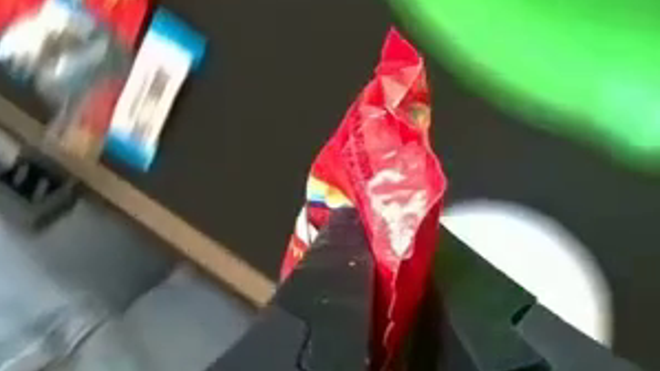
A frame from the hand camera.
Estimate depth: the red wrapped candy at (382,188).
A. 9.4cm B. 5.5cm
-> A.
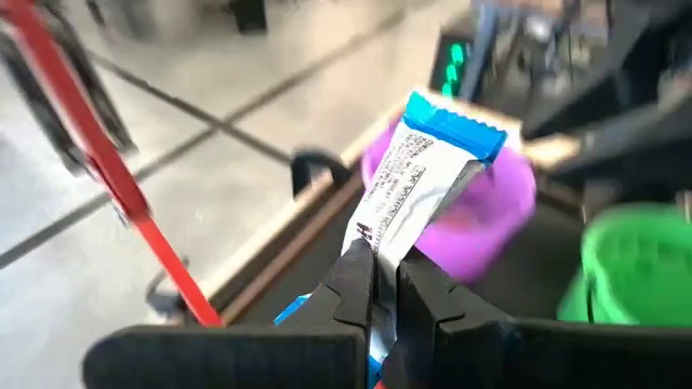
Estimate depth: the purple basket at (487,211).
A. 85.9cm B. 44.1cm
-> B.
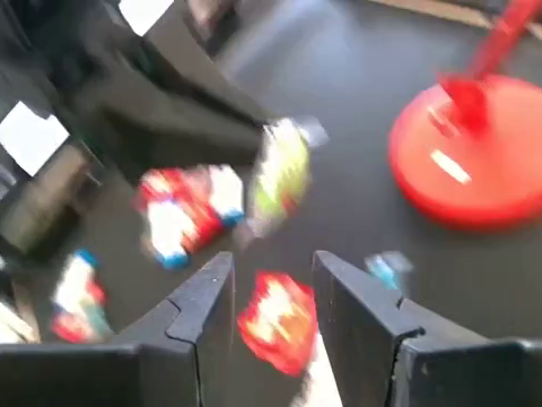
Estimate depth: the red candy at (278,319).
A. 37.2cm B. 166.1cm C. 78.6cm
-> A.
